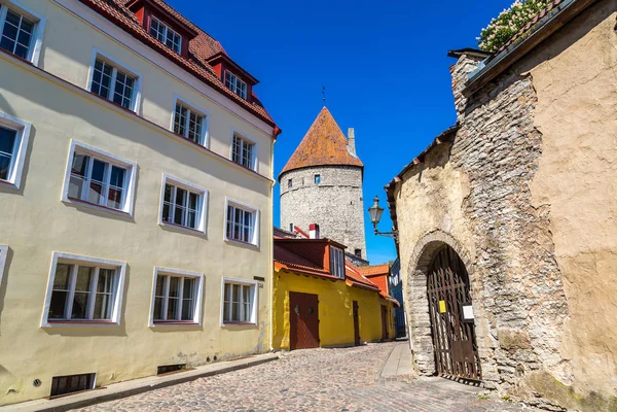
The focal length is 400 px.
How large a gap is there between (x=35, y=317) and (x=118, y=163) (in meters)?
3.86

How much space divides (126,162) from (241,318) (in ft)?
19.1

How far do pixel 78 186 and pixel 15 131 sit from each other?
5.10 feet

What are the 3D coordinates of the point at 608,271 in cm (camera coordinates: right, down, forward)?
(377, 82, 509)

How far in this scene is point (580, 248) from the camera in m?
5.42

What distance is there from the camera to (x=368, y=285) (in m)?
22.4

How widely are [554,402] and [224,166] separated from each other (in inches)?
407

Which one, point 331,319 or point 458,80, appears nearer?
point 458,80

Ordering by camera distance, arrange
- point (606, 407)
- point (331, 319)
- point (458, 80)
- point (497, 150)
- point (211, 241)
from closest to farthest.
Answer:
1. point (606, 407)
2. point (497, 150)
3. point (458, 80)
4. point (211, 241)
5. point (331, 319)

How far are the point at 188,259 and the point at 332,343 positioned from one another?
29.3 feet

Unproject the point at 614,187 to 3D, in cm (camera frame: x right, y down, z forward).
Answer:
(383, -23, 506)

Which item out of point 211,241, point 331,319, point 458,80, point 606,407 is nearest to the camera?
point 606,407

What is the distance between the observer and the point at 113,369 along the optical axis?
8625 millimetres

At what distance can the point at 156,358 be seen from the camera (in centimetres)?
960

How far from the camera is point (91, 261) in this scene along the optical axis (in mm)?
8562

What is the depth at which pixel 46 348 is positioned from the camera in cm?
755

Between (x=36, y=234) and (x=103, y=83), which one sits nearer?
(x=36, y=234)

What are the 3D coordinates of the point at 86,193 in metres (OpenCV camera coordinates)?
(-4.90, -0.28, 8.94)

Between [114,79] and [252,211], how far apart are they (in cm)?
584

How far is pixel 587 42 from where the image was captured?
5.53 m

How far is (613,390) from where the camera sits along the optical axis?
16.0 feet

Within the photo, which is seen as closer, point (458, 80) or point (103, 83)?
point (458, 80)

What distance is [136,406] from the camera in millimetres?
6805
